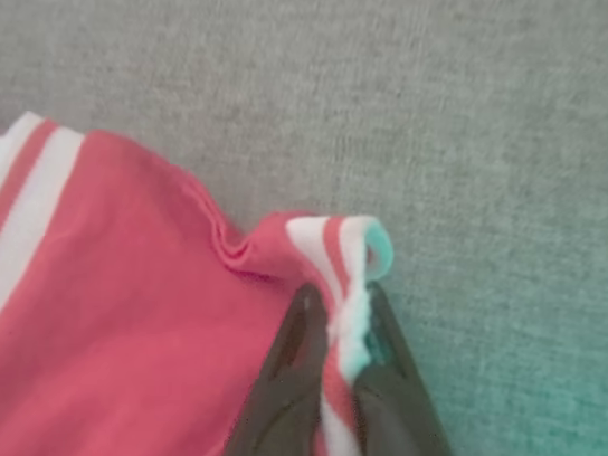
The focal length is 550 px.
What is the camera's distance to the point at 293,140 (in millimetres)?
125

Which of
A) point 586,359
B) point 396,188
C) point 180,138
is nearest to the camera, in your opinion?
point 586,359

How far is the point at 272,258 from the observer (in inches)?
3.89

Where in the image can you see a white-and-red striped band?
(342, 236)

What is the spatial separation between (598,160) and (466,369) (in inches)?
1.89

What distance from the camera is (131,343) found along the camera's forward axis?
0.100 meters

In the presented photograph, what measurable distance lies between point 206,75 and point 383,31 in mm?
44

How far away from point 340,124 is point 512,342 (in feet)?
0.192

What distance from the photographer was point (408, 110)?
119 mm

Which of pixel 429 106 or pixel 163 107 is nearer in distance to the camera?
pixel 429 106

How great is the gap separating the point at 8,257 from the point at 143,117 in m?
0.052

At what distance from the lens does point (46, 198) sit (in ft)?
0.343

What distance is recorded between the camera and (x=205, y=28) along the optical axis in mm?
144

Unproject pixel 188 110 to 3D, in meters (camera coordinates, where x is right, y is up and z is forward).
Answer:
(-0.028, 0.028, 0.136)

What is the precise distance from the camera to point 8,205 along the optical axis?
104mm

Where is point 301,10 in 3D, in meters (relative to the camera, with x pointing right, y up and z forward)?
(-0.001, 0.053, 0.137)

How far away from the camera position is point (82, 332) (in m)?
0.100

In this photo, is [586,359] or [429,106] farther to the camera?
[429,106]
